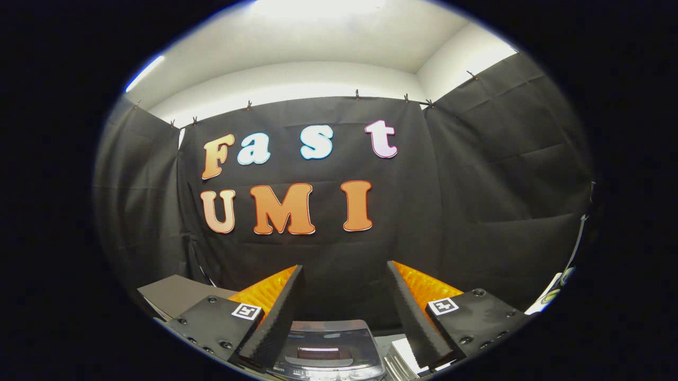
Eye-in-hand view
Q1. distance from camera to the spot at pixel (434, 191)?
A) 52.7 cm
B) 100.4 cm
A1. B

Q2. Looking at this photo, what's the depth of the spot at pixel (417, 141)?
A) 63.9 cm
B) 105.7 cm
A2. B

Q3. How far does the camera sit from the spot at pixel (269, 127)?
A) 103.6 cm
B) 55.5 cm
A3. A

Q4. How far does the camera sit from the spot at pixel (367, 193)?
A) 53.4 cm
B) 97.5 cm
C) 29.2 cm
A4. B

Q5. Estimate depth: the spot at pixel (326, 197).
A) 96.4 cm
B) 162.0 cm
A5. A

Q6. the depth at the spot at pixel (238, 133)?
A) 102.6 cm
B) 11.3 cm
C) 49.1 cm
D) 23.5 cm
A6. A

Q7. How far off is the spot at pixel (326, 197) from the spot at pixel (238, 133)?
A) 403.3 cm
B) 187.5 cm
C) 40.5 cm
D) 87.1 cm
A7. D

